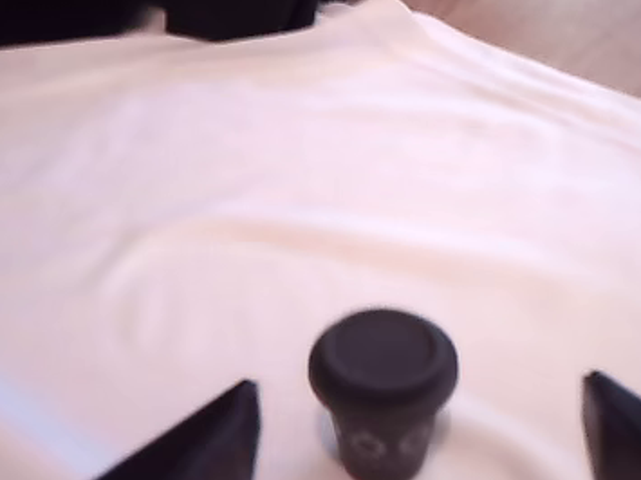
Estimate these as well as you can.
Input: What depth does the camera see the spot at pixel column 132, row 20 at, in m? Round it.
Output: About 0.49 m.
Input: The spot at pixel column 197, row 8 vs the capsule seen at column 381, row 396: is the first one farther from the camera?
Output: Yes.
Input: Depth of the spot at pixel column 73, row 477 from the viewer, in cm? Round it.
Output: Estimated at 24 cm.
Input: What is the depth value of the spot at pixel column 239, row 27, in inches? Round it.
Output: 19 in, roughly.
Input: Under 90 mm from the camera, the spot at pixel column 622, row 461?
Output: No.
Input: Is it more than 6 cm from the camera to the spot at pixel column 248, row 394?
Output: Yes.
